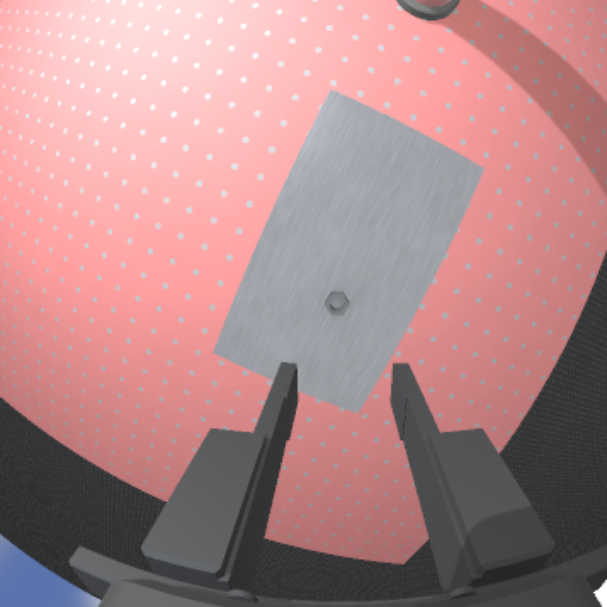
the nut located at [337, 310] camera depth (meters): 0.423
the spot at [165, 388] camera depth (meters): 0.484
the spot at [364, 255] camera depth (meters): 0.411
